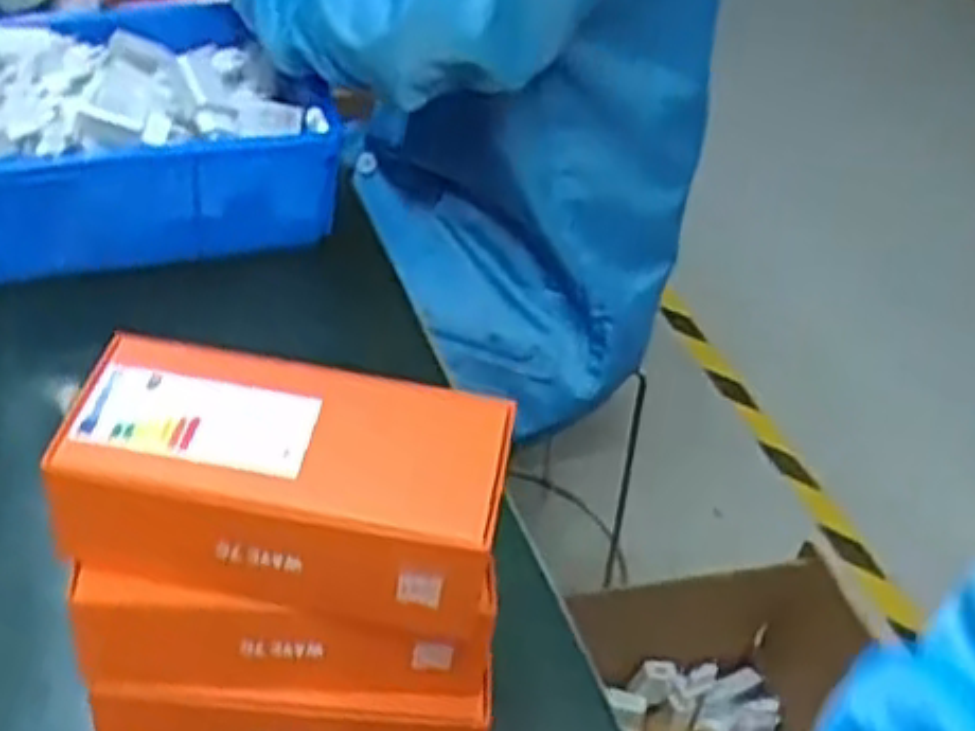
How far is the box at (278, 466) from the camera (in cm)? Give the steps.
Edge pixels: (48, 446), (496, 535)
Actual size ≈ 19.7 cm
Size in pixels = sqrt((496 - 48)^2 + (535 - 446)^2) = 457 px
Focal length ≈ 1230 px
Distance from the camera = focal length * actual size / size in pixels = 1230 * 19.7 / 457 = 53.0 cm
